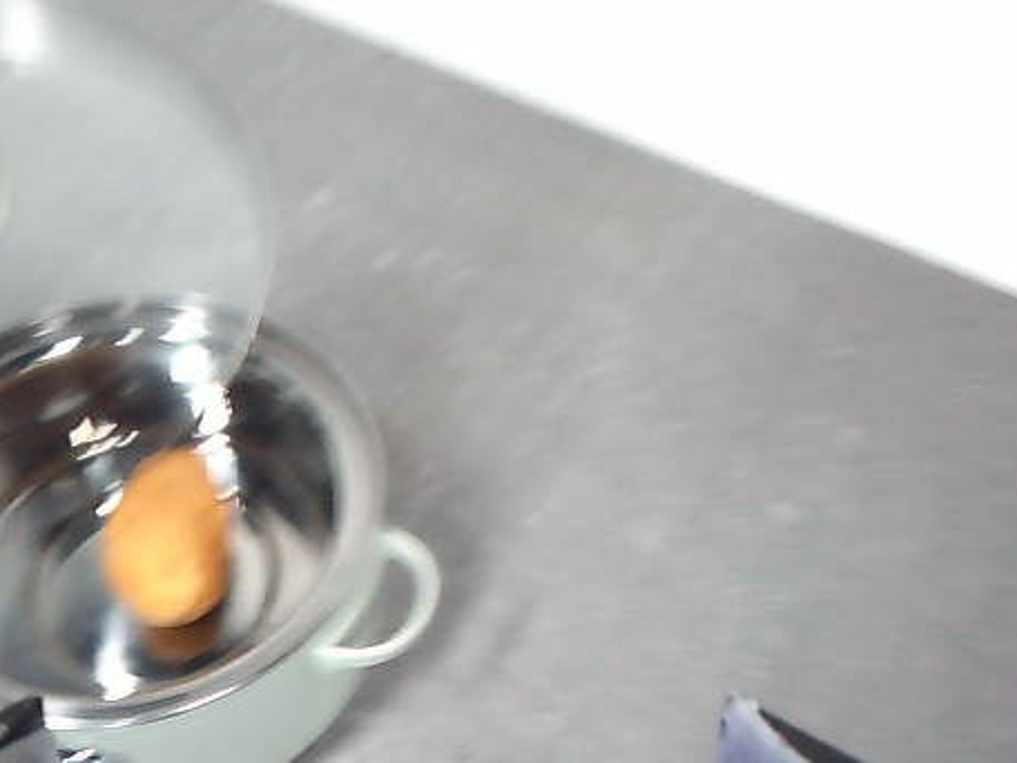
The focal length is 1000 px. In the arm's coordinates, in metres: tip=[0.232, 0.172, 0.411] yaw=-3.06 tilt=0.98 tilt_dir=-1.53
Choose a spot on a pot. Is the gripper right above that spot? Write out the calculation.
Pot: at (219, 744)
Going straight down, the gripper lands: below the picture
Gap right in the picture: about -0.054 m
Gap up in the picture: about 0.123 m
Picture right, in the arm's axes = (cos(yaw), sin(yaw)) = (cos(-3.06), sin(-3.06)) = (-0.997, -0.082)
Picture up, in the arm's axes = (-sin(yaw), cos(yaw)) = (0.082, -0.997)
Move = gap right * picture right + gap up * picture up = -0.054 * (-0.997, -0.082) + 0.123 * (0.082, -0.997) = (0.064, -0.118) m
Goal = tip + move = (0.232, 0.172) + (0.064, -0.118) = (0.296, 0.054) m
Length of the move = sqrt(0.064^2 + (-0.118)^2) = 0.134 m
Lined up (within 0.02 m)? 0.134 >= 0.02, so no
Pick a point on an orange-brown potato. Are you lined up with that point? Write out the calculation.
Orange-brown potato: at (168, 538)
Going straight down, the gripper lands: below the picture
Gap right in the picture: about -0.087 m
Gap up in the picture: about 0.219 m
Picture right, in the arm's axes = (cos(yaw), sin(yaw)) = (cos(-3.06), sin(-3.06)) = (-0.997, -0.082)
Picture up, in the arm's axes = (-sin(yaw), cos(yaw)) = (0.082, -0.997)
Move = gap right * picture right + gap up * picture up = -0.087 * (-0.997, -0.082) + 0.219 * (0.082, -0.997) = (0.105, -0.211) m
Goal = tip + move = (0.232, 0.172) + (0.105, -0.211) = (0.337, -0.039) m
Length of the move = sqrt(0.105^2 + (-0.211)^2) = 0.236 m
Lined up (within 0.02 m)? 0.236 >= 0.02, so no
